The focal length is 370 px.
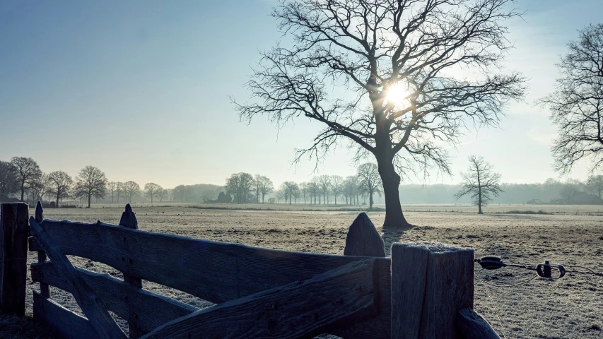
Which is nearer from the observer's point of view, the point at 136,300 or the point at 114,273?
the point at 136,300

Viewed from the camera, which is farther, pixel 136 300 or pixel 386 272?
pixel 136 300

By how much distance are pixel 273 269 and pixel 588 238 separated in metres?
18.2

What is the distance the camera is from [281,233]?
17000mm

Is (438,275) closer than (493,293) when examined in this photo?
Yes

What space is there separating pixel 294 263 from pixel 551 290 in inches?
292

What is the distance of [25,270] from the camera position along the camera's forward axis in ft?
17.7

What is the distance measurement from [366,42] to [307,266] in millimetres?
22122

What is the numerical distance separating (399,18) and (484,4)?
4428 millimetres

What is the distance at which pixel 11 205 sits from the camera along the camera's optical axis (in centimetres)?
532

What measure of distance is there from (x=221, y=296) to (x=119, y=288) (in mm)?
1682

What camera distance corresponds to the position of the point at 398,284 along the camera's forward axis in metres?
1.49

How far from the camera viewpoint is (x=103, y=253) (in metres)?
3.79

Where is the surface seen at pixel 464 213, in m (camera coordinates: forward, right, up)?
(56.94, 24.86, -6.76)

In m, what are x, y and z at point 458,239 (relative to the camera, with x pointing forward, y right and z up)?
(14.90, 6.28, -2.79)

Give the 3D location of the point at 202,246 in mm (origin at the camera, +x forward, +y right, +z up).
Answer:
(2592, -689, -534)

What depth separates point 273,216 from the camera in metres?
39.3

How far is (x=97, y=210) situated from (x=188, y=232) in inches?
1727

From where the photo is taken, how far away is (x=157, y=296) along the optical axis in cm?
308

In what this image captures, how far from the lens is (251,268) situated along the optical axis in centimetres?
222

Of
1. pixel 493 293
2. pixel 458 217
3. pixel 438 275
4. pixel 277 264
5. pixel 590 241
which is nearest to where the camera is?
pixel 438 275

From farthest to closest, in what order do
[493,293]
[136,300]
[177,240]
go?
[493,293], [136,300], [177,240]

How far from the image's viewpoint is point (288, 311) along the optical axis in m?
1.90
